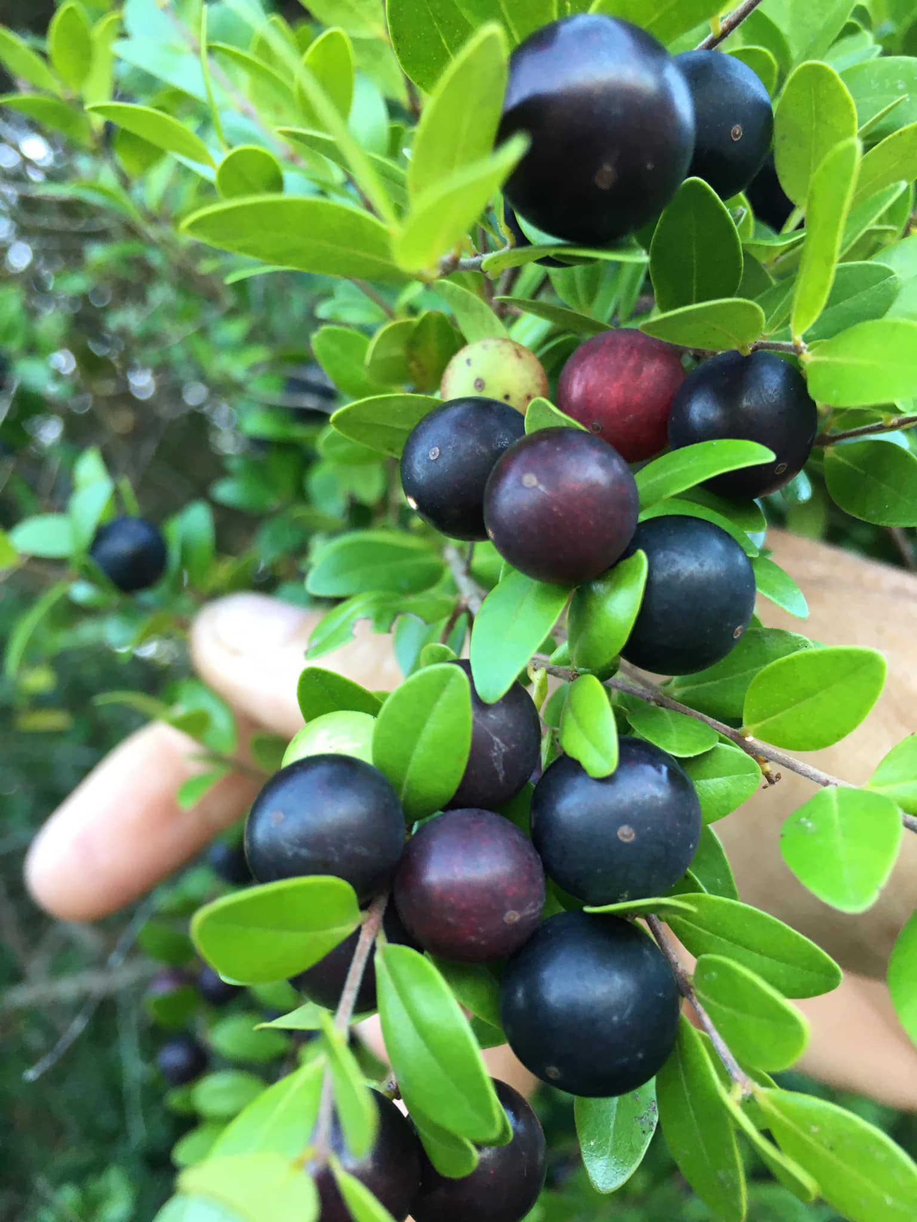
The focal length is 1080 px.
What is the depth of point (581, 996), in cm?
10.4
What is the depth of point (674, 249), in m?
0.120
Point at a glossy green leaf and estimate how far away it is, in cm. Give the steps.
Position in the image: (299, 236)
Opposite edges: (190, 216), (390, 250)
Apparent size = √((390 - 190)² + (250 - 216)²) = 203 px
Actual size ≈ 1.9 cm
Depth = focal length · actual size / apparent size = 1080 · 1.9 / 203 = 10.1 cm
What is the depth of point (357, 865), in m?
0.102
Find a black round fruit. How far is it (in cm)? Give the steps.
Position in the image: (597, 129)
Opposite edges: (594, 14), (597, 243)
Apparent size = √((597 - 594)² + (243 - 14)²) = 229 px
Actual size ≈ 2.1 cm
Depth = focal length · actual size / apparent size = 1080 · 2.1 / 229 = 9.9 cm
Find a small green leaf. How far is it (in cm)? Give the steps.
Position in the image: (824, 233)
Opposite edges: (800, 335), (849, 139)
Apparent size = √((849 - 800)² + (335 - 139)²) = 202 px
Actual size ≈ 1.9 cm
Depth = focal length · actual size / apparent size = 1080 · 1.9 / 202 = 10.2 cm
